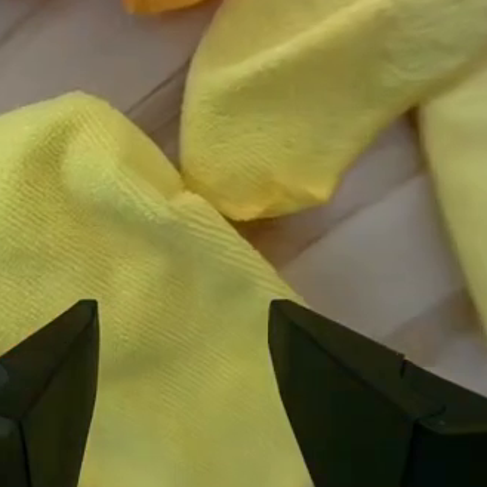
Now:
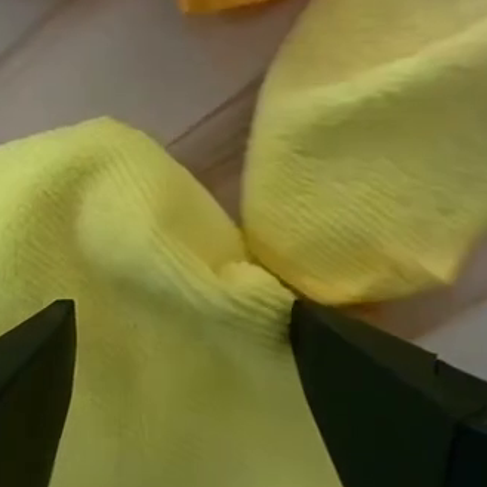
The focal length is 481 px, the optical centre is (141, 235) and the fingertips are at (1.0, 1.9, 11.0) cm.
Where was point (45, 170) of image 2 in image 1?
[35, 131]
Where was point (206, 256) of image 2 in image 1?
[160, 188]
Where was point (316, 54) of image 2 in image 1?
[224, 43]
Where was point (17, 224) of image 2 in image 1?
[16, 171]
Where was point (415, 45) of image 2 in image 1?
[288, 35]
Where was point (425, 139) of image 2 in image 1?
[300, 100]
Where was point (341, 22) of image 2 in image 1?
[241, 21]
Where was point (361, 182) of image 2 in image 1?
[260, 133]
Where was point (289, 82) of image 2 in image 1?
[207, 63]
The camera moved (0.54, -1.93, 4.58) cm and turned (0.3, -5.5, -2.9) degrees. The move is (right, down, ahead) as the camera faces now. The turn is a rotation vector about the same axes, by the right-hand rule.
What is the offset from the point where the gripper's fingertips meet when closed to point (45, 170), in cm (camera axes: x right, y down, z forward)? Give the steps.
Match in image 1: (35, 131)
Lens distortion: small
With the camera's turn undone = (35, 131) rotated by (-0.3, 5.5, 2.9) degrees = (88, 131)
Shift in x = 88 - 45 = 43 px
Pixels from centre = 88 - 141 = -53 px
Depth = (focal length × move right - pixels from centre × move ahead) / shift = (481 × 0.54 - (-53) × 4.58) / 43 = (259.74 - (-242.74)) / 43 = 502.48 / 43 = 11.7 cm
Right of the camera = (x - centre x) × depth / focal length = (45 - 141) × 11.7 / 481 = -2.3 cm
Down from the camera = (y - centre y) × depth / focal length = (170 - 235) × 11.7 / 481 = -1.6 cm
From the fingertips = (right, down, depth) - fingertips = (-2.3, -1.6, 11.7) - (1.0, 1.9, 11.0) = (-3.3, -3.5, 0.7) cm
Between the fingers? no
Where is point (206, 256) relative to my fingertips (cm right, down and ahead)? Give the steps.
Match in image 1: (160, 188)
Lens distortion: small
With the camera's turn undone = (160, 188) rotated by (-0.3, 5.5, 2.9) degrees = (209, 192)
Shift in y = 192 - 256 = -64 px
Pixels from centre = 192 - 235 = -43 px
Depth = (focal length × move down - pixels from centre × move ahead) / shift = (481 × (-1.93) - (-43) × 4.58) / (-64) = (-928.33 - (-196.94)) / (-64) = -731.39 / (-64) = 11.4 cm
Right of the camera = (x - centre x) × depth / focal length = (206 - 141) × 11.4 / 481 = 1.5 cm
Down from the camera = (y - centre y) × depth / focal length = (256 - 235) × 11.4 / 481 = 0.5 cm
From the fingertips = (right, down, depth) - fingertips = (1.5, 0.5, 11.4) - (1.0, 1.9, 11.0) = (0.5, -1.4, 0.4) cm
Between the fingers? maybe
